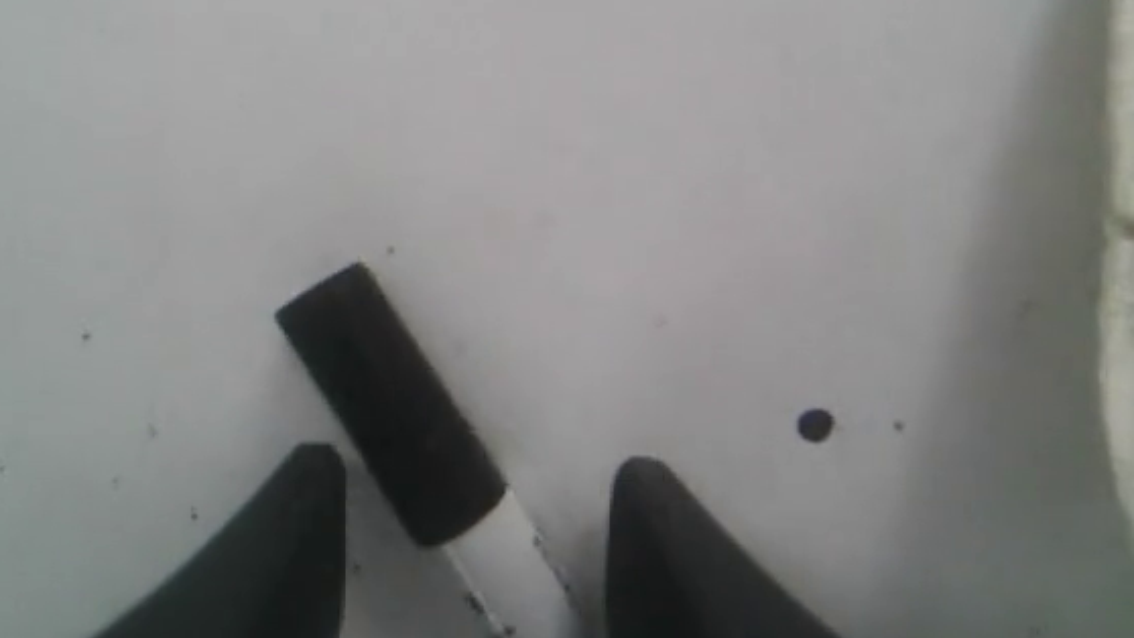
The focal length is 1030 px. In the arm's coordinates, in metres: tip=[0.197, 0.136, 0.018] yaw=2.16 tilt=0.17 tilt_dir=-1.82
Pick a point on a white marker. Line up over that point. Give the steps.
White marker: at (505, 600)
Where the gripper would land: (478, 534)
Offset right in the image: about 0.003 m
Offset up in the image: about -0.008 m
Image right, in the arm's axes = (cos(yaw), sin(yaw)) = (cos(2.16), sin(2.16)) = (-0.556, 0.831)
Image up, in the arm's axes = (-sin(yaw), cos(yaw)) = (-0.831, -0.556)
Move = offset right * image right + offset up * image up = 0.003 * (-0.556, 0.831) + (-0.008) * (-0.831, -0.556) = (0.005, 0.007) m
New position = tip + move = (0.197, 0.136) + (0.005, 0.007) = (0.202, 0.143) m
Distance to move = sqrt(0.005^2 + 0.007^2) = 0.009 m
Lined up before moving (within 0.02 m)? 0.009 < 0.02, so yes
